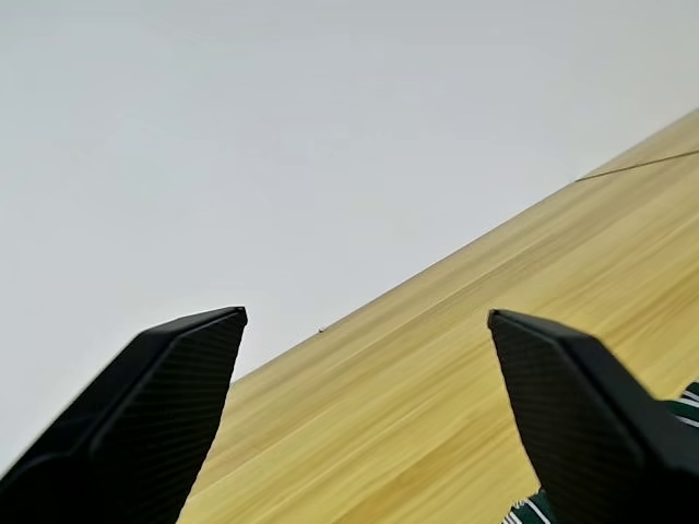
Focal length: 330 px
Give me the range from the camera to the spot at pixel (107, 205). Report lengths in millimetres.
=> 597 millimeters
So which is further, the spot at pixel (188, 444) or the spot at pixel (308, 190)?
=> The spot at pixel (308, 190)
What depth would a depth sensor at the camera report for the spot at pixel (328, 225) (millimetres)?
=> 705 millimeters
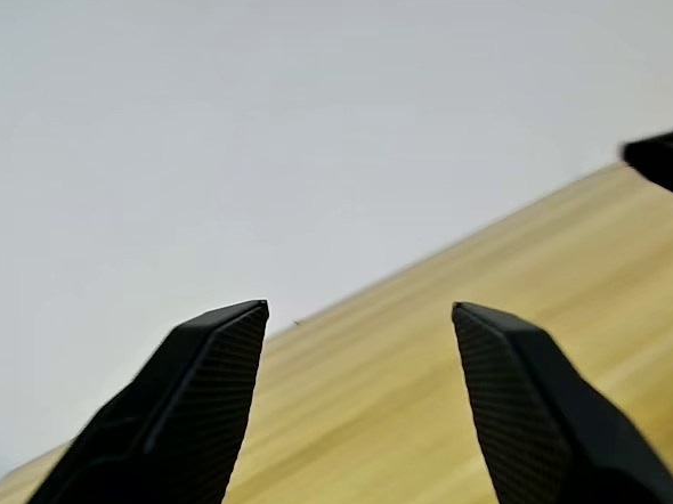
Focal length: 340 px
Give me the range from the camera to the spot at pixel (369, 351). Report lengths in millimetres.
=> 466 millimeters
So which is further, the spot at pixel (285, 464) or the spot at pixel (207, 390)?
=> The spot at pixel (285, 464)
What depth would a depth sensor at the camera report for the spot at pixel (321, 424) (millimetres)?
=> 346 millimeters
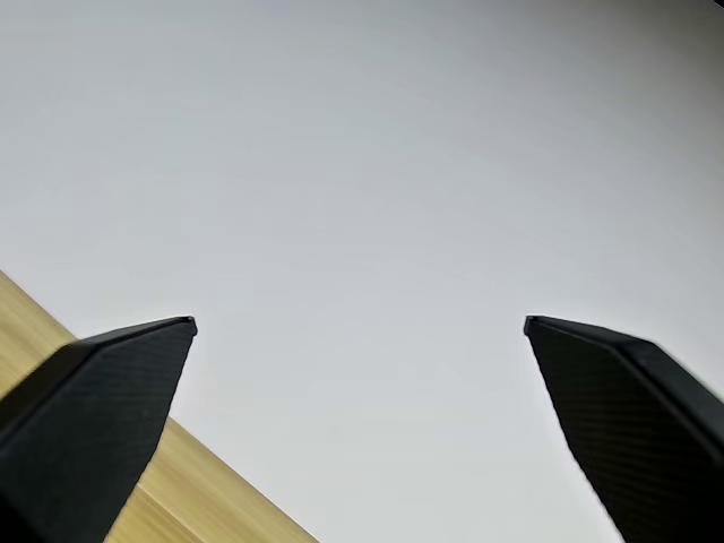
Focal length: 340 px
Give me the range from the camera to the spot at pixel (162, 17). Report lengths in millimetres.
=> 779 millimeters
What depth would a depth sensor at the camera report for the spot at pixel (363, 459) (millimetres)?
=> 648 millimeters
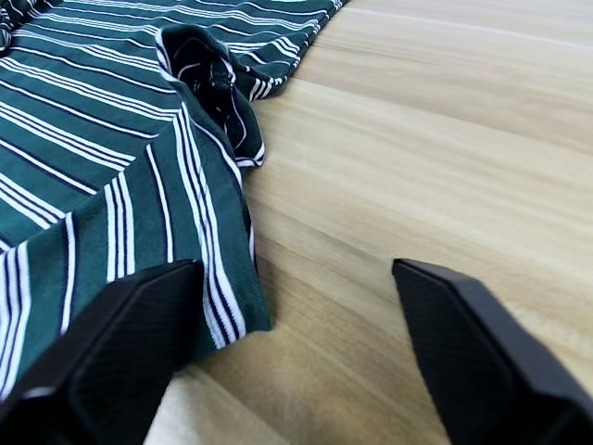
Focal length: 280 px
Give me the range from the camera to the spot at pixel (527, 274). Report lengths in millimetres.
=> 100 millimeters
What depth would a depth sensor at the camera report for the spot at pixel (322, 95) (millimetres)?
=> 162 millimeters
